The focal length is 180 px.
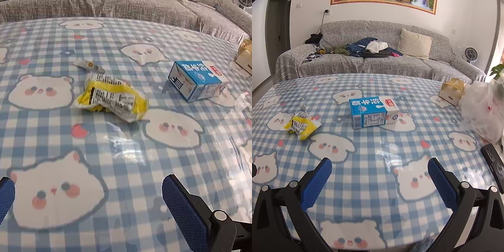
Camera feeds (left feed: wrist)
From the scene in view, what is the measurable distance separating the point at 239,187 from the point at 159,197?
0.139 m

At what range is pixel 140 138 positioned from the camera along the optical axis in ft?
0.786

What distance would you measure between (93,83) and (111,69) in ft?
0.265

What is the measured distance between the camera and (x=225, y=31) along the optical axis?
110.8 cm

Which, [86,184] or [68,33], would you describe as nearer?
[86,184]

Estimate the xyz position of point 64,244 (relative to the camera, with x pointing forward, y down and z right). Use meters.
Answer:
(0.143, 0.115, -0.054)

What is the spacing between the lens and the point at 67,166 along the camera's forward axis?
0.637 feet

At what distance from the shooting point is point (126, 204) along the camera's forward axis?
0.602ft

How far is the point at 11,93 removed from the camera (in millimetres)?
239

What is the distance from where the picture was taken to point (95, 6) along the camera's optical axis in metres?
0.831

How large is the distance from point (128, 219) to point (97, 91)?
167mm

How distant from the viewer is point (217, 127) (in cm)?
28.9

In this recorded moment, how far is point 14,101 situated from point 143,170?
20.4cm

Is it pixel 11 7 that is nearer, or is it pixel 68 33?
pixel 68 33

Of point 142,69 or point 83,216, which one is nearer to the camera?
point 83,216

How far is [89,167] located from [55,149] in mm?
45

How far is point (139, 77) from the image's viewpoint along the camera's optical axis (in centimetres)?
31.8

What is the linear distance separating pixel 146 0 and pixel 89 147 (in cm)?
107.1

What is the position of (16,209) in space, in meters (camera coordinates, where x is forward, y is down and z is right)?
(0.150, 0.087, -0.108)

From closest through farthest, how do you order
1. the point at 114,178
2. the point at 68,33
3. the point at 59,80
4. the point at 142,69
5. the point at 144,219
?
1. the point at 144,219
2. the point at 114,178
3. the point at 59,80
4. the point at 142,69
5. the point at 68,33

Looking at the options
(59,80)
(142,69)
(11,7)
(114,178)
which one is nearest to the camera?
(114,178)

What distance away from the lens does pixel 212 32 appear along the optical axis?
1.094m

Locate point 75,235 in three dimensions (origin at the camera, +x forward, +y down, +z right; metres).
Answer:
(0.151, 0.108, -0.044)
